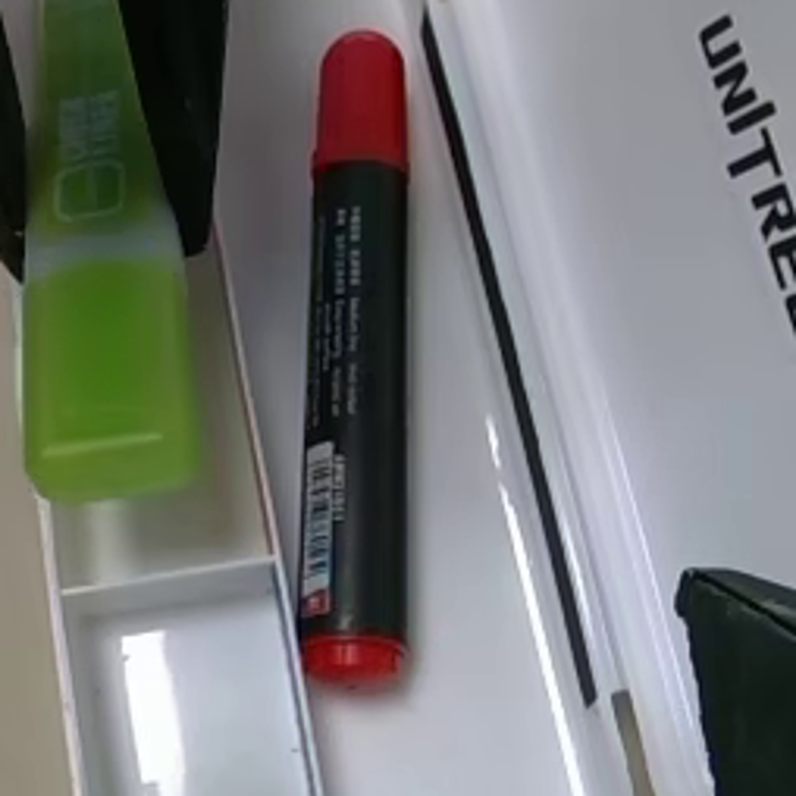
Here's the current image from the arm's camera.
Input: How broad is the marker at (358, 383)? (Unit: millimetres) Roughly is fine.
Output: About 17 millimeters
